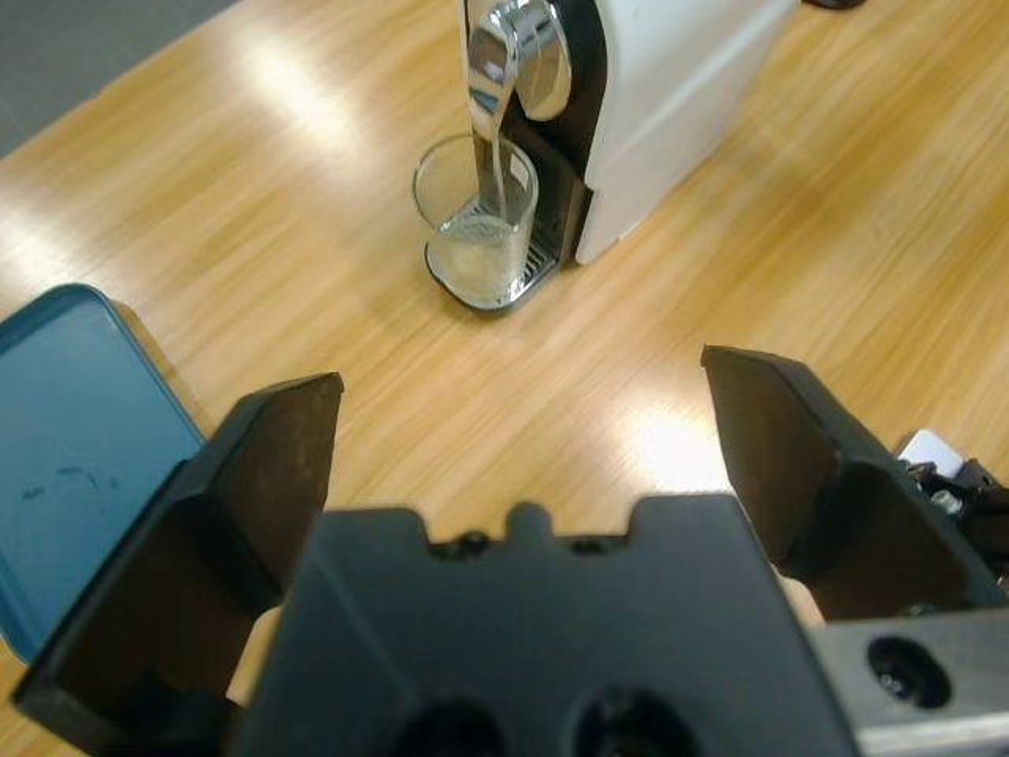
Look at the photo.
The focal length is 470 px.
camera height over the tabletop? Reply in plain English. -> The camera is at 33.8 cm.
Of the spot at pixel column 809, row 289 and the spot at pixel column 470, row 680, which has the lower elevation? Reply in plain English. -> The spot at pixel column 809, row 289 is lower.
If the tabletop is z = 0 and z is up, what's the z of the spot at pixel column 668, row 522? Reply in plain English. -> Its height is 28.2 cm.
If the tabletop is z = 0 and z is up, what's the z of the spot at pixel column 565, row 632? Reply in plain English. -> It's 28.9 cm up.
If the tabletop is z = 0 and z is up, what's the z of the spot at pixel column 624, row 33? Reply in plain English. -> Its height is 18.9 cm.
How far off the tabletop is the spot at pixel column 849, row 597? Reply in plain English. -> Its height is 25.9 cm.
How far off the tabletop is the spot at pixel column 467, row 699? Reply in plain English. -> Its height is 29.2 cm.
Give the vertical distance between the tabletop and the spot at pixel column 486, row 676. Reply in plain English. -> It's 29.1 cm up.
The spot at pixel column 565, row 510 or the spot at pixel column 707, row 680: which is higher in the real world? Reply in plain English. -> It's the spot at pixel column 707, row 680.
